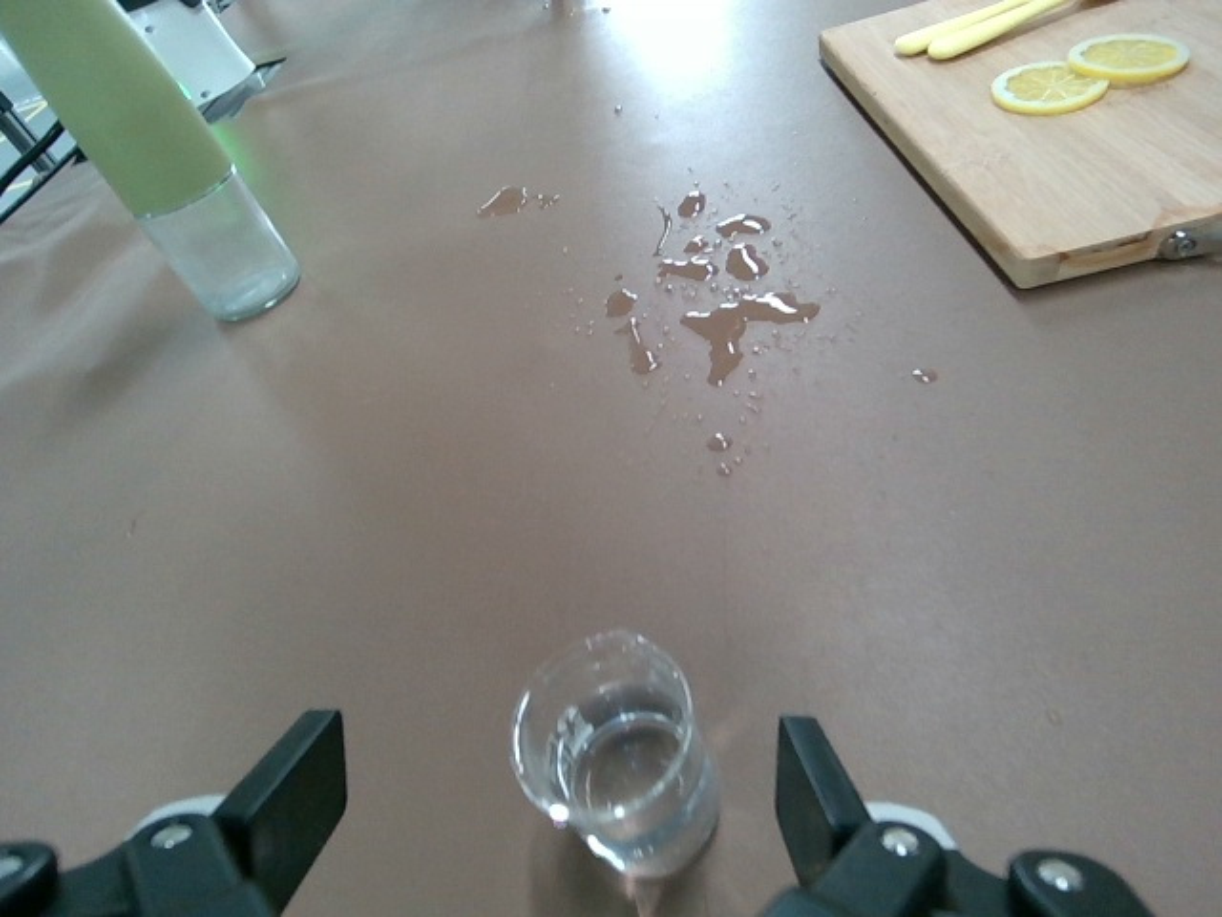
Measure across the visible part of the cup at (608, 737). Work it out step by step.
Physical size ≈ 8.1 cm
Edges: (541, 668), (709, 842)
Size in the image = √((709 − 541)² + (842 − 668)²) = 242 px
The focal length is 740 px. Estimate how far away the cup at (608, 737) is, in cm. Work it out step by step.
Distance from the camera = focal length × physical size ÷ size in the image = 740 × 8.1 ÷ 242 = 24.8 cm
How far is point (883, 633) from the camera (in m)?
0.246
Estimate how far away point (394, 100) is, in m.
0.752
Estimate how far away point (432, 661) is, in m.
0.283
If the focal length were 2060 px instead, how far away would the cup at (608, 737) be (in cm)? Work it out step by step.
Distance from the camera = focal length × physical size ÷ size in the image = 2060 × 8.1 ÷ 242 = 69.0 cm
